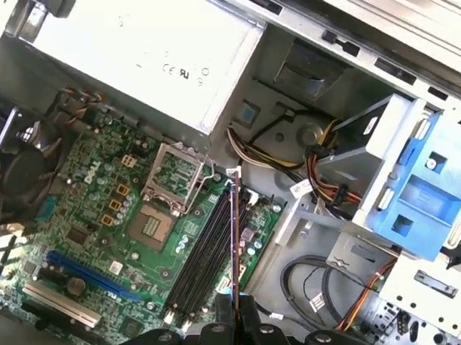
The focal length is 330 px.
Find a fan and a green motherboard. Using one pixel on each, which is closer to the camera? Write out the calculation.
Fan: pixel (8, 158), depth: about 23.4 cm
Green motherboard: pixel (129, 239), depth: about 35.7 cm
Compare the depths: 23.4 < 35.7
Closer: fan
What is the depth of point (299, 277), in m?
0.369
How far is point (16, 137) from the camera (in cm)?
23.0
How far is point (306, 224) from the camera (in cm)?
34.9
